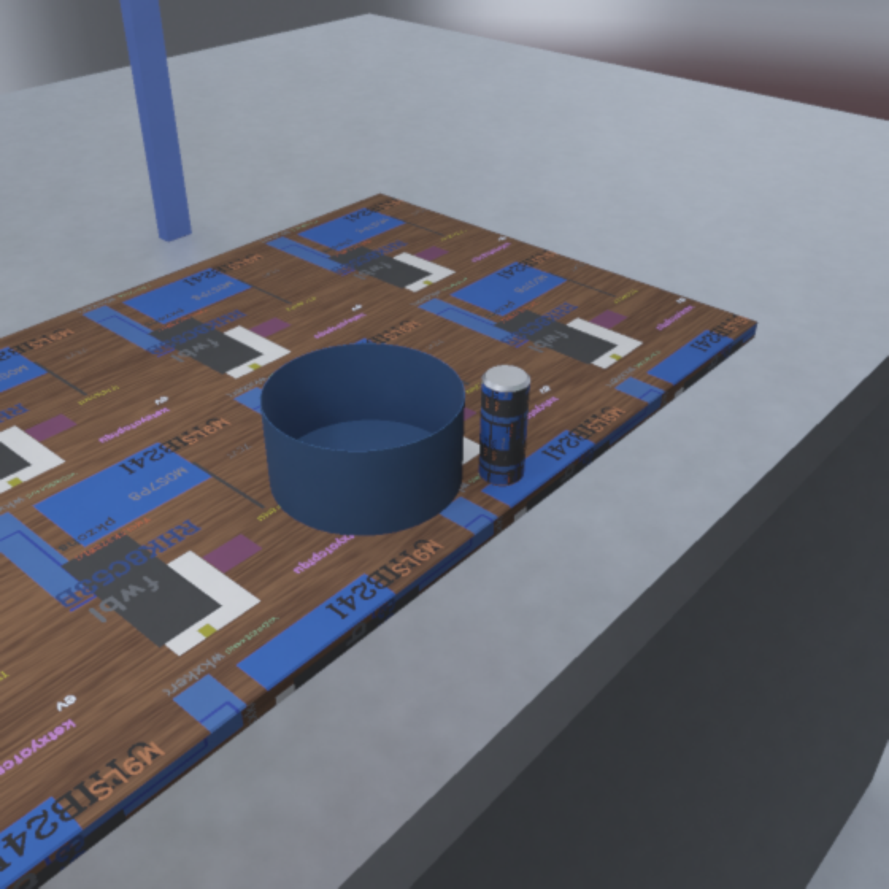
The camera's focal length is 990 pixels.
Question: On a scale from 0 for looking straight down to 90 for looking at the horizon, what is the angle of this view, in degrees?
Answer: 55 deg

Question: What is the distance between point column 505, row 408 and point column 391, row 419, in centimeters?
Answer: 21.4 centimetres

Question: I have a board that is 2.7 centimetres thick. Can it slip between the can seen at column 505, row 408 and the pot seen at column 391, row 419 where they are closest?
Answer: No

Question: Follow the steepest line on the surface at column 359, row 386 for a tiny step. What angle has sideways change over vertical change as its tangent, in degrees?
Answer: 0 deg

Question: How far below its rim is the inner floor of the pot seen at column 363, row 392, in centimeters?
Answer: 10.9 centimetres

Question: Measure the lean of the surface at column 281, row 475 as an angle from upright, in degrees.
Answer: 1 deg

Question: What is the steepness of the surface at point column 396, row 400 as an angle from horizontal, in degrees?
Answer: 90 deg

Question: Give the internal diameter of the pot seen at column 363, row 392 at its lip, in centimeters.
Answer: 22.3 centimetres

